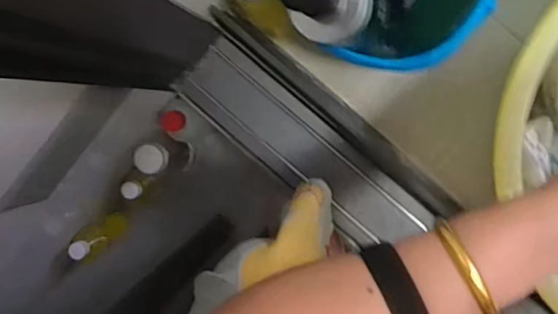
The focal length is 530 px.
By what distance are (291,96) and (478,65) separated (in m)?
0.217

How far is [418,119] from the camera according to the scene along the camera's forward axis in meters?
0.623

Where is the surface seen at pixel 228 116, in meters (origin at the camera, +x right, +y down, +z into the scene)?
(-0.061, -0.048, 0.635)

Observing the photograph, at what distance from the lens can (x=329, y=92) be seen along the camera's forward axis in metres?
0.621

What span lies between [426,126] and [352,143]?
0.090 metres

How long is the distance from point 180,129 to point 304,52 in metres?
0.190

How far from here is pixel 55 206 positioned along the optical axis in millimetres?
745

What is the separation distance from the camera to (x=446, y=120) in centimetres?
62.4

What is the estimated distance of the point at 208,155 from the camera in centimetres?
85.5

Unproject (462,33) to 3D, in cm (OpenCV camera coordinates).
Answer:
(16.7, -11.2, 48.4)

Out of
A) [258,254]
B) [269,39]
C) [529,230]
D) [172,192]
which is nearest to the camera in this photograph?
[529,230]

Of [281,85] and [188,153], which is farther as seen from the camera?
[188,153]

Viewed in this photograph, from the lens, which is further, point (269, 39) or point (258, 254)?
point (269, 39)

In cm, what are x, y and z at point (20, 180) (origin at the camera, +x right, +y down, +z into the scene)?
(-23.8, 2.2, 49.1)

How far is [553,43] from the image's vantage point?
44.1 centimetres

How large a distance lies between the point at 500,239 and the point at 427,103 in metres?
0.330

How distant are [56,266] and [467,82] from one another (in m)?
0.680

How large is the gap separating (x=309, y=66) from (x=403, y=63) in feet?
0.452

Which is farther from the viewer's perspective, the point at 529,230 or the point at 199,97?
the point at 199,97

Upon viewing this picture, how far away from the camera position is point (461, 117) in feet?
2.053

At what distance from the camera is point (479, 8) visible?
0.471 meters

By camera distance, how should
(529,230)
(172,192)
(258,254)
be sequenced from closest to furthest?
1. (529,230)
2. (258,254)
3. (172,192)

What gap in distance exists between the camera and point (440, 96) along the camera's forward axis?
62.1cm
